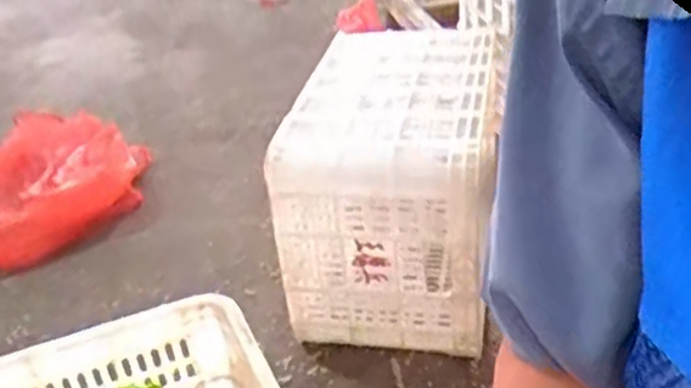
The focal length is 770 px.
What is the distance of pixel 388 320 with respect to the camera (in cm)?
115.0

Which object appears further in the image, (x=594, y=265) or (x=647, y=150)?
(x=594, y=265)

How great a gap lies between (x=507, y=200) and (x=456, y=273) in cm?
68.9

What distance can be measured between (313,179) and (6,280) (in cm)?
67.7

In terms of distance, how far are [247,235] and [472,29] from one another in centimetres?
60.3

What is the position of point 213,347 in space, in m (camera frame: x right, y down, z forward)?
(-0.152, 0.177, 0.884)

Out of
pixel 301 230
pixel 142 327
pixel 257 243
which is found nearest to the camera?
pixel 142 327

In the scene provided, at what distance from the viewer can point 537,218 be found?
34.7cm

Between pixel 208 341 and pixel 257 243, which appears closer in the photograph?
pixel 208 341

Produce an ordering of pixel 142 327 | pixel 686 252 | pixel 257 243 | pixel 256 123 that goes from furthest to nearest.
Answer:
pixel 256 123 > pixel 257 243 > pixel 142 327 > pixel 686 252

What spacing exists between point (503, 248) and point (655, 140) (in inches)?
4.19

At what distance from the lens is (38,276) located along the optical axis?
1.415 m

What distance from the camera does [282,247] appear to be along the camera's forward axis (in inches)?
43.24

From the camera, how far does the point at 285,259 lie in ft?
3.640

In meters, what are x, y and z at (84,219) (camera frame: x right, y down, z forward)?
(-0.536, 0.052, 1.574)

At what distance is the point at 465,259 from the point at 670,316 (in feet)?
2.494

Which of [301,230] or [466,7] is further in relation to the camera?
[466,7]

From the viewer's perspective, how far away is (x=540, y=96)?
13.65 inches

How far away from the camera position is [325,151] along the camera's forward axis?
1.173 m

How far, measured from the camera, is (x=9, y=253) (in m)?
1.460

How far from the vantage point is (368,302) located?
1135 mm

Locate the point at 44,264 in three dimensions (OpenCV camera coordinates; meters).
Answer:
(-0.575, 0.135, 1.462)
